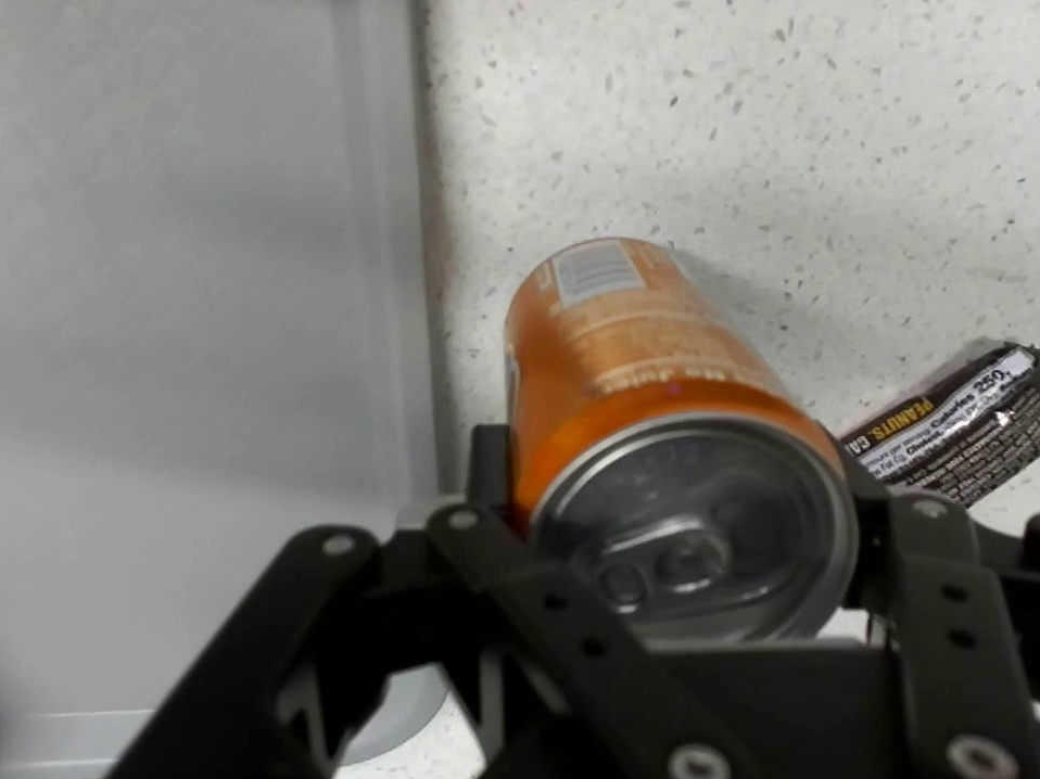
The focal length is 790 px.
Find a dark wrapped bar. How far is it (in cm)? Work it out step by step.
Position in the image: (961, 424)
Opposite edges: (931, 376), (1004, 482)
Size in the image = sqrt((1004 - 931)^2 + (482 - 376)^2) = 129 px
True size ≈ 3.7 cm
Distance = focal length * true size / size in the image = 790 * 3.7 / 129 = 22.7 cm
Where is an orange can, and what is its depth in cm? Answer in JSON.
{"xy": [635, 336], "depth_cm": 15.0}
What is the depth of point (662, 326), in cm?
15.4
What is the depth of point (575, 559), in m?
0.14
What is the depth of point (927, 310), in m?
0.23
